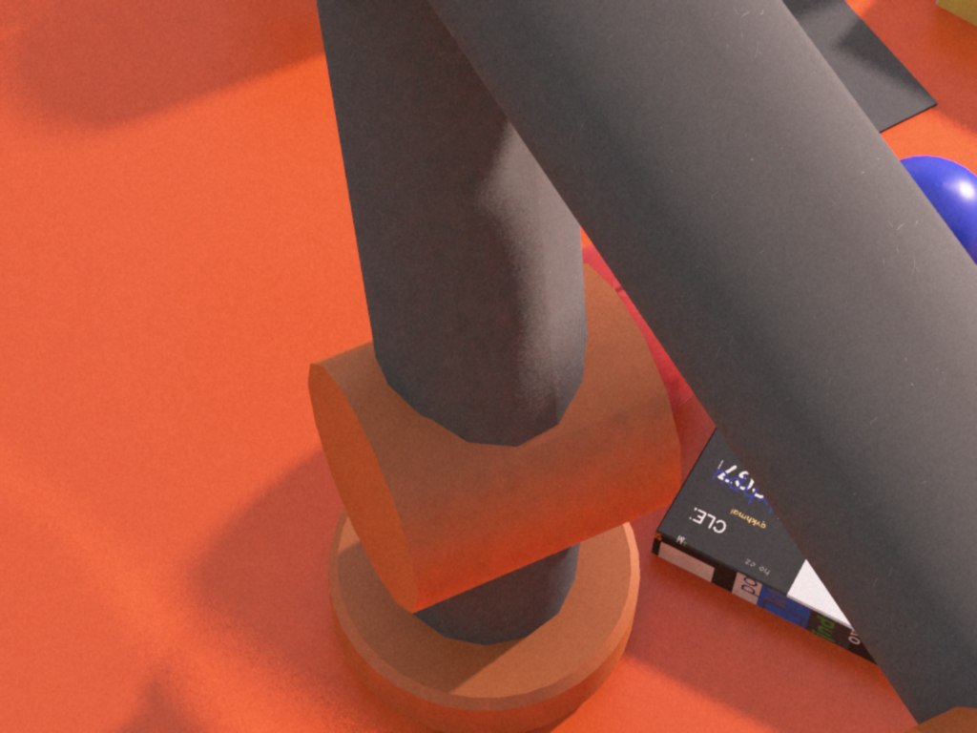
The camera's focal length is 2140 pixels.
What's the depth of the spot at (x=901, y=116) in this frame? 1069mm
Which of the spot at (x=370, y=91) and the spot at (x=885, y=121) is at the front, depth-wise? The spot at (x=370, y=91)
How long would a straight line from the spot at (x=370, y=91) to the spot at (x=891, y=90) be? 492mm
